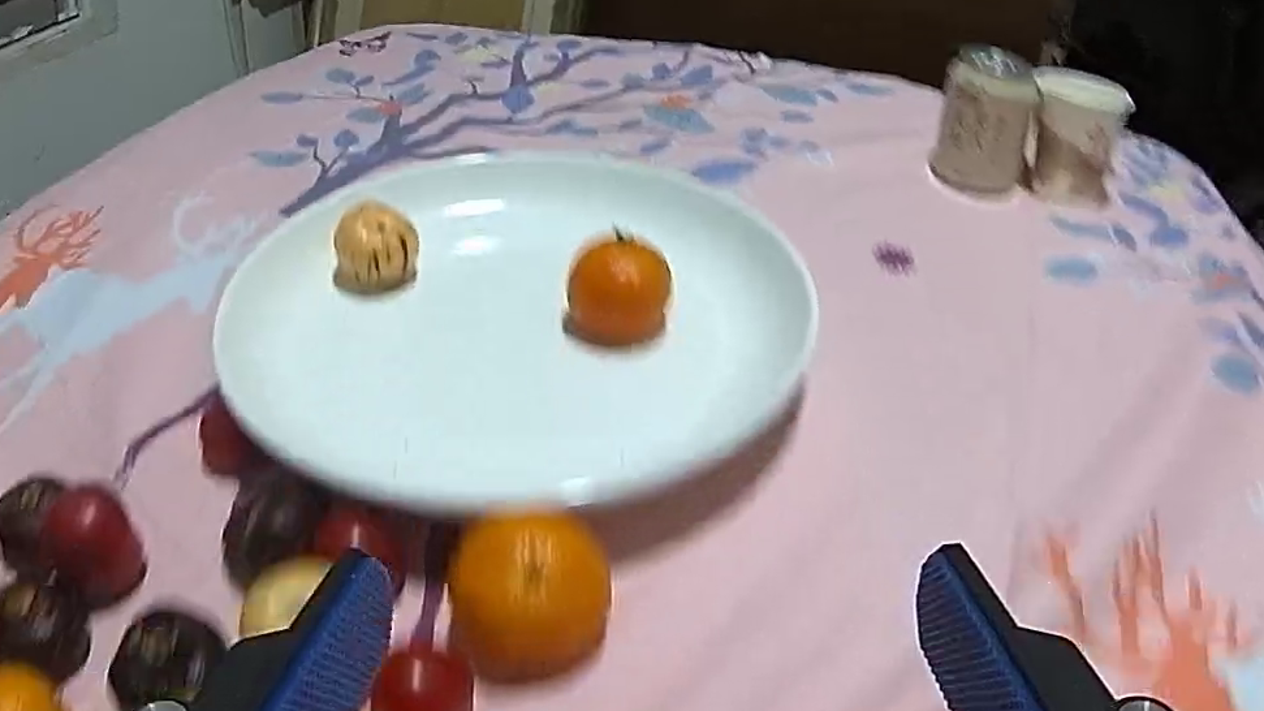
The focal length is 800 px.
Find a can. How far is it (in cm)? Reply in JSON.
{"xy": [988, 90], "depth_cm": 47.5}
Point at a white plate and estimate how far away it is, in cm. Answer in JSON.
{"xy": [445, 395], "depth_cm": 31.5}
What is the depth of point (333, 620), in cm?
9.0
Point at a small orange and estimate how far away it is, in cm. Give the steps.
Pixel: (525, 572)
Edges: (449, 600), (610, 592)
Apparent size = √((610 − 449)² + (600 − 592)²) = 161 px
Actual size ≈ 4.6 cm
Distance from the camera = focal length × actual size / apparent size = 800 × 4.6 / 161 = 22.9 cm
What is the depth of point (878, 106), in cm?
62.8
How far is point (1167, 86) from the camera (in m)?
1.07
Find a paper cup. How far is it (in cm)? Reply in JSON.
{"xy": [1082, 113], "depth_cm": 46.5}
